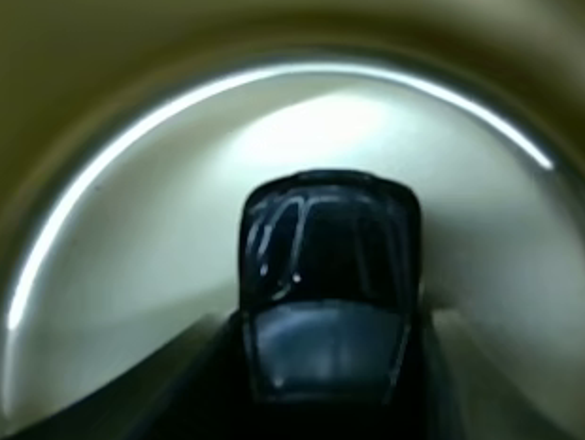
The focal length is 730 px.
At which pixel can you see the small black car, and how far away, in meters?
(331, 284), 0.107 meters

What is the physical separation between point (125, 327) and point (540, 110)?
0.084 meters

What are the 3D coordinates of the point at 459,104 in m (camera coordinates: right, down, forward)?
(0.029, -0.020, 0.126)

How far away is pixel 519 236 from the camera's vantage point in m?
0.126

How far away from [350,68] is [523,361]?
0.060 meters

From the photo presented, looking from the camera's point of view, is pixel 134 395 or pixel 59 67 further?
pixel 59 67

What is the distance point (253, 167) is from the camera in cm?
13.6

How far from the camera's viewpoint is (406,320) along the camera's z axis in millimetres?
106

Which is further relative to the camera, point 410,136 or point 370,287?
point 410,136

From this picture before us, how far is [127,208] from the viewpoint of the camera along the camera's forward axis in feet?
0.462

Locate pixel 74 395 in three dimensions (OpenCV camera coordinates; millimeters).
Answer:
(-38, 31, 143)

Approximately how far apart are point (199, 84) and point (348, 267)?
1.92 inches

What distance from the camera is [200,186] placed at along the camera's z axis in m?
0.138

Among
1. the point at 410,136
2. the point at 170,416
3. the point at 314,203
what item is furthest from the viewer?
the point at 410,136

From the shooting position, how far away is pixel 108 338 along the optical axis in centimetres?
14.3

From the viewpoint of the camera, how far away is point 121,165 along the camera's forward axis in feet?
0.459

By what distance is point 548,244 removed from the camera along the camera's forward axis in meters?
0.124

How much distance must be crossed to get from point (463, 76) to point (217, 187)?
4.9cm
